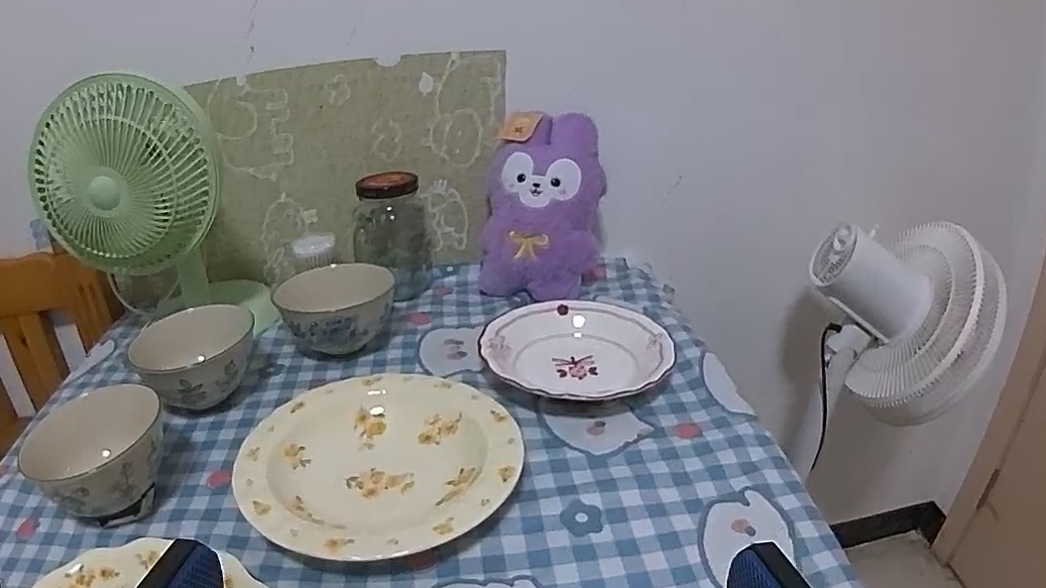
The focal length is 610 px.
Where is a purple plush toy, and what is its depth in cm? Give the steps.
Location: (546, 181)
Edge pixels: (489, 200), (594, 211)
Size in pixels = sqrt((594 - 489)**2 + (211 - 200)**2) = 106 px
Physical size ~ 12.0 cm
Depth = focal length * physical size / size in pixels = 610 * 12.0 / 106 = 69.1 cm
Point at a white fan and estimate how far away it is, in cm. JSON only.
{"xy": [926, 297], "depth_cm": 61.8}
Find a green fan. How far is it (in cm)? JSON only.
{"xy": [122, 164], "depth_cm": 47.0}
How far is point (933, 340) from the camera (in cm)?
59.3
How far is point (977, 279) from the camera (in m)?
0.545
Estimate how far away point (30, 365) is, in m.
0.785
